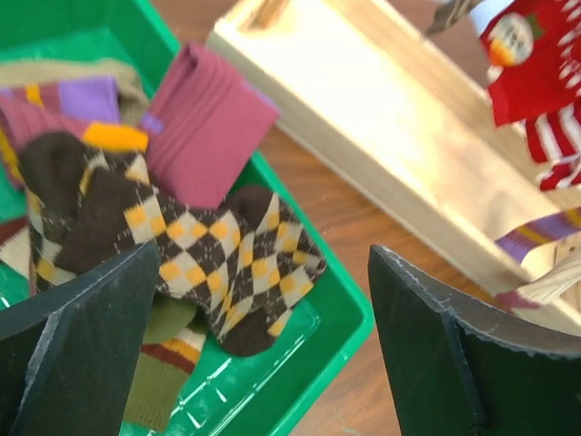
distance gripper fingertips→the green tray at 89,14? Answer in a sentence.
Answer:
The separation between the fingertips and the green tray measures 0.314 m.
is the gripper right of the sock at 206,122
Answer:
yes
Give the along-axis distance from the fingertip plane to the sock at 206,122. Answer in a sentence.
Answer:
Along the gripper's pointing direction, the sock at 206,122 lies ahead of the fingertips by 0.163 m.
